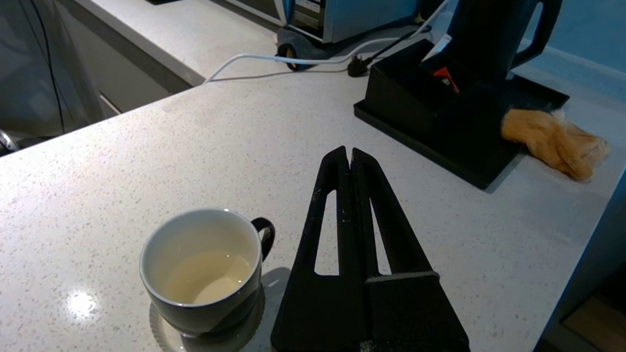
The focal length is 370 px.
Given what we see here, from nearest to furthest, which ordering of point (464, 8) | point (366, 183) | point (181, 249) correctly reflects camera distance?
point (366, 183) < point (181, 249) < point (464, 8)

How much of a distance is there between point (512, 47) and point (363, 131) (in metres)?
0.30

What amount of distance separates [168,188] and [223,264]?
0.17 m

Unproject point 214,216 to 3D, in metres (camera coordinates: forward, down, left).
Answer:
(0.312, 0.034, 0.083)

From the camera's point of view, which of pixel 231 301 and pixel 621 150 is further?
pixel 621 150

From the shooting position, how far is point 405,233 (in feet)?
0.32

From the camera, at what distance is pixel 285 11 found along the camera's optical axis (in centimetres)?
74.1

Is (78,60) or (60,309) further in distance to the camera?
(78,60)

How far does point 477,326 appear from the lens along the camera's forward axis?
0.36 meters

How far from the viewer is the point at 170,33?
2.584 feet

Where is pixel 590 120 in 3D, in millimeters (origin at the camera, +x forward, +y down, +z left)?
(681, -105, -520)

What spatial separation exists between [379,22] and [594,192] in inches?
21.31

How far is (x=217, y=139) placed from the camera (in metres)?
0.53

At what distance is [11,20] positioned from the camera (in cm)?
134.6

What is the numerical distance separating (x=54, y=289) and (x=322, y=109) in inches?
16.94

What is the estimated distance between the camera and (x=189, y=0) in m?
0.92

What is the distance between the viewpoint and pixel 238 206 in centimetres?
44.3

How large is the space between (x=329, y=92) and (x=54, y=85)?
145.7 cm

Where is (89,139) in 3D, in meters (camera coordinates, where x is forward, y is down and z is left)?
(0.514, -0.050, 0.308)

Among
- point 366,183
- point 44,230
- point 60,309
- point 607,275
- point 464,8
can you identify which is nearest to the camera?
point 366,183

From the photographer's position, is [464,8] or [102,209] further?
[464,8]

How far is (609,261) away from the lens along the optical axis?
0.91 meters

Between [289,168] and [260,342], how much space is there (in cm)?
23.5
